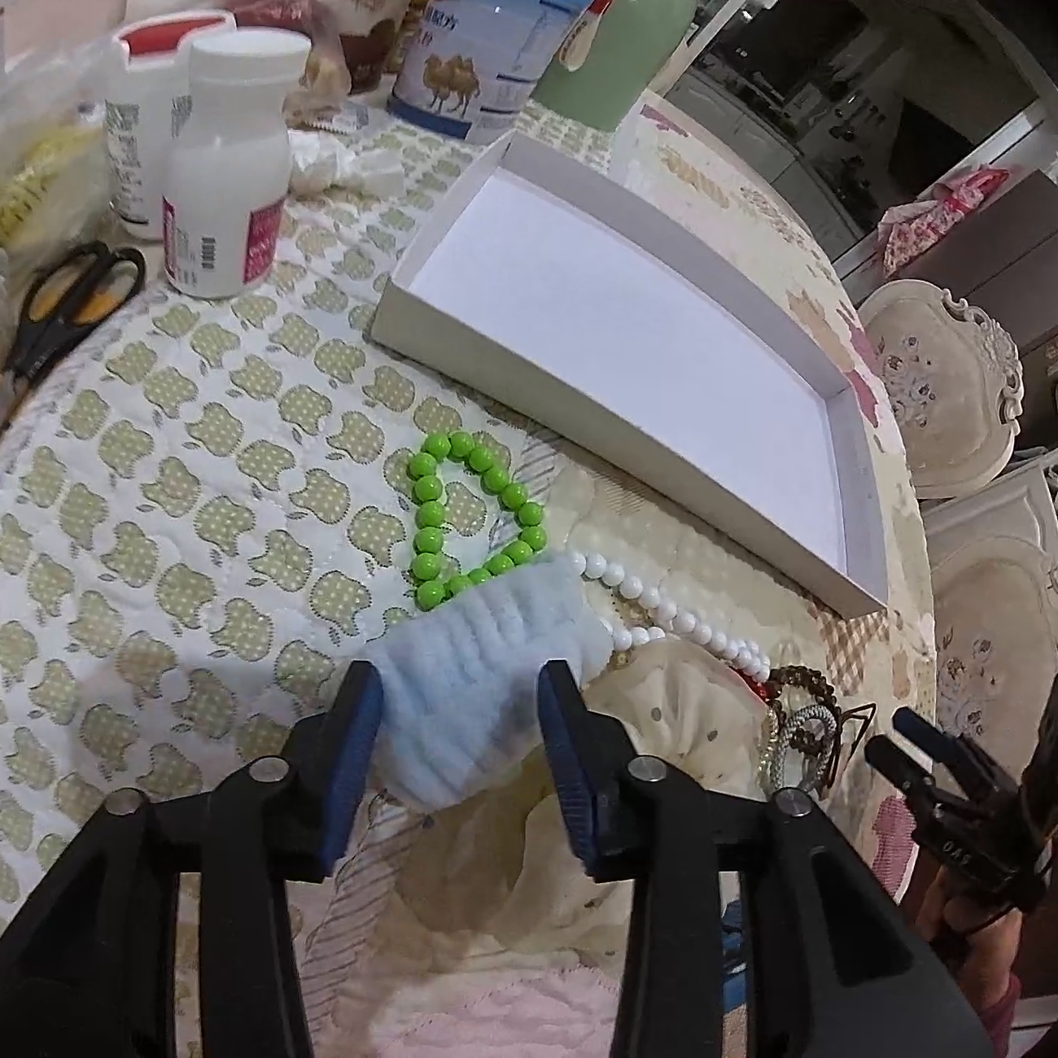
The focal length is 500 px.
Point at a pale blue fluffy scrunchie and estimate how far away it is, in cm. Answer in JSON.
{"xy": [458, 670], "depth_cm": 12.8}
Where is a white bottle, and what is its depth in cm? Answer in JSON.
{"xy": [227, 170], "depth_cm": 11.8}
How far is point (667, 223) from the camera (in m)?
0.271
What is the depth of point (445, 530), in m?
0.177
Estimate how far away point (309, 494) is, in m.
0.162
